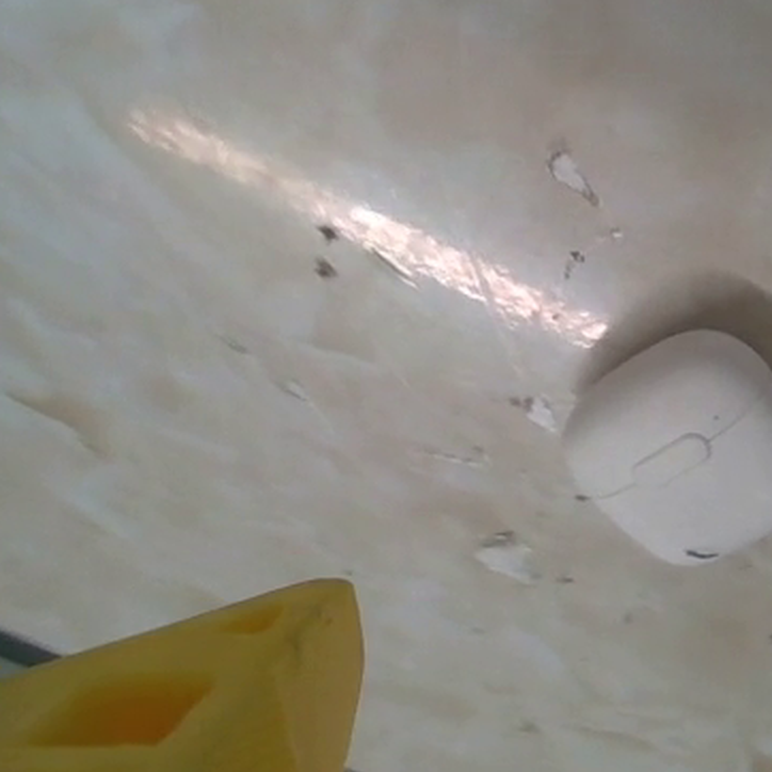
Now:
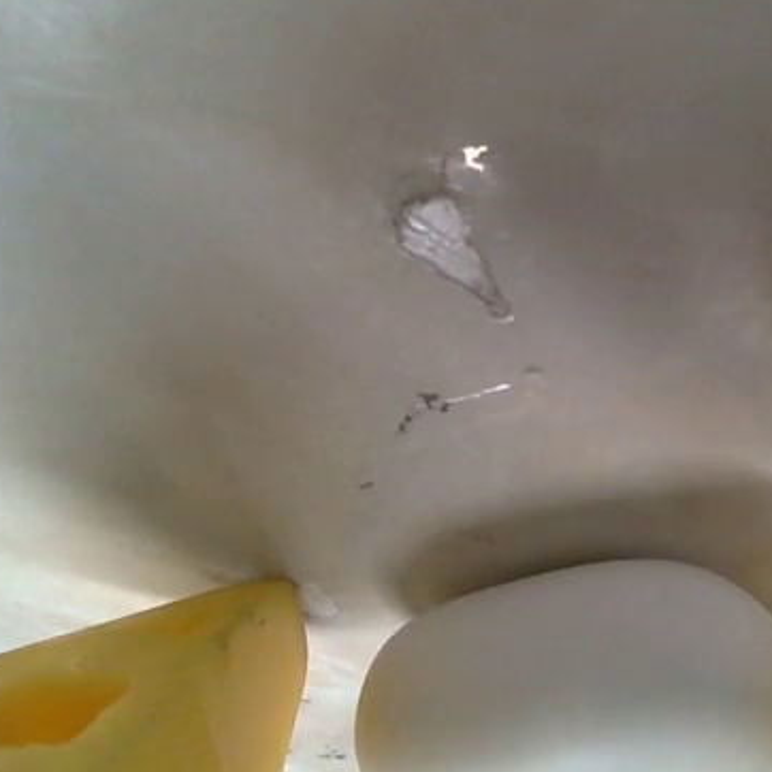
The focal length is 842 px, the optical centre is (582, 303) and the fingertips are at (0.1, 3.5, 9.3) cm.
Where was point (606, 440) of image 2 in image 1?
[656, 266]
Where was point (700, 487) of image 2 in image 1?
[705, 287]
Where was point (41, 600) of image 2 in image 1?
[412, 428]
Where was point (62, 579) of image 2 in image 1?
[422, 409]
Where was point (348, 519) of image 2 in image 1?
[550, 340]
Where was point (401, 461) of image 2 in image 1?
[570, 297]
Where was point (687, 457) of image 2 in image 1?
[694, 271]
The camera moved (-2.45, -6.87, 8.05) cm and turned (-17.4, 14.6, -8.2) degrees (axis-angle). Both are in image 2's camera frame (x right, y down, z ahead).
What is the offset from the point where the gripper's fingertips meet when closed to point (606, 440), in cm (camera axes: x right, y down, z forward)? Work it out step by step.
Same point in image 1: (656, 266)
Lens distortion: small
Corrected for the turn = (656, 266) rotated by (17.4, -14.6, 8.2) degrees = (461, -8)
Shift in y = -8 - 440 = -448 px
Pixels from centre = -8 - 303 = -311 px
Depth = (focal length * move down - pixels from centre * move ahead) / shift = (842 * (-6.87) - (-311) * 8.05) / (-448) = (-5784.54 - (-2503.55)) / (-448) = -3280.99 / (-448) = 7.3 cm
Right of the camera = (x - centre x) * depth / focal length = (606 - 582) * 7.3 / 842 = 0.2 cm
Down from the camera = (y - centre y) * depth / focal length = (440 - 303) * 7.3 / 842 = 1.2 cm
Offset = (right, down, depth) - fingertips = (0.2, 1.2, 7.3) - (0.1, 3.5, 9.3) = (0.1, -2.3, -2.0) cm
Would the fingertips close on that exact spot? no
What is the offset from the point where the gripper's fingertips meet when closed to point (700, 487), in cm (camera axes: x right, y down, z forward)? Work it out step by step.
Same point in image 1: (705, 287)
Lens distortion: small
Corrected for the turn = (705, 287) rotated by (17.4, -14.6, 8.2) degrees = (509, 25)
Shift in y = 25 - 487 = -462 px
Pixels from centre = 25 - 303 = -278 px
Depth = (focal length * move down - pixels from centre * move ahead) / shift = (842 * (-6.87) - (-278) * 8.05) / (-462) = (-5784.54 - (-2237.9)) / (-462) = -3546.64 / (-462) = 7.7 cm
Right of the camera = (x - centre x) * depth / focal length = (700 - 582) * 7.7 / 842 = 1.1 cm
Down from the camera = (y - centre y) * depth / focal length = (487 - 303) * 7.7 / 842 = 1.7 cm
Offset = (right, down, depth) - fingertips = (1.1, 1.7, 7.7) - (0.1, 3.5, 9.3) = (1.0, -1.8, -1.6) cm
Would the fingertips close on that exact spot? no
